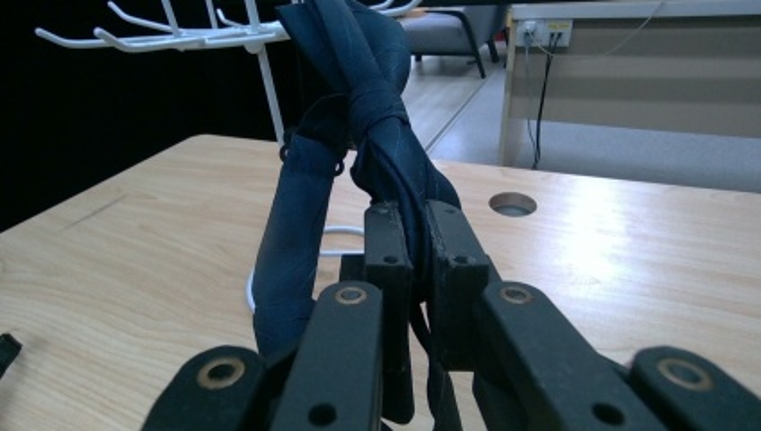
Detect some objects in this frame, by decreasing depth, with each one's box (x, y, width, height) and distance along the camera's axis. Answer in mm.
gray armchair: [400, 5, 108, 72]; 2917 mm
white power outlet: [515, 20, 58, 27]; 1254 mm
wooden desk: [0, 136, 761, 295]; 355 mm
black plastic part: [427, 201, 68, 169]; 95 mm
black plastic part: [142, 347, 127, 84]; 67 mm
black plastic part: [271, 282, 111, 149]; 66 mm
black plastic part: [476, 282, 188, 147]; 65 mm
black plastic part: [630, 347, 131, 84]; 64 mm

